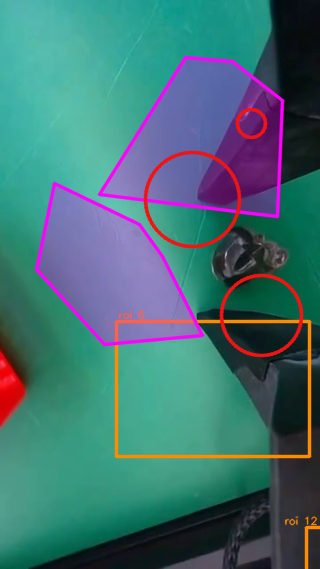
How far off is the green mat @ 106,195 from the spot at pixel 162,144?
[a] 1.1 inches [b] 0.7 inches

a

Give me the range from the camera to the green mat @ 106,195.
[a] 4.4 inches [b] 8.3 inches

a

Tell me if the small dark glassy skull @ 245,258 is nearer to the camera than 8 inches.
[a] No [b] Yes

b

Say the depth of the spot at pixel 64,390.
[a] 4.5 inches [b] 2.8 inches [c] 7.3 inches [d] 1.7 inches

a

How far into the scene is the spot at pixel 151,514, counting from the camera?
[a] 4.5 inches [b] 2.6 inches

a

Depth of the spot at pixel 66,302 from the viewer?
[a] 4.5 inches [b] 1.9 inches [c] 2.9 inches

a

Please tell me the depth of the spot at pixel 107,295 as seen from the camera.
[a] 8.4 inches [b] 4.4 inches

b

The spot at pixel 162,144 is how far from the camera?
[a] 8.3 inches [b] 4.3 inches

b

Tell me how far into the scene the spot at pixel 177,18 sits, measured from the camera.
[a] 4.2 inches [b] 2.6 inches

a

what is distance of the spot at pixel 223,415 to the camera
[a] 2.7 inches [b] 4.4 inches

b

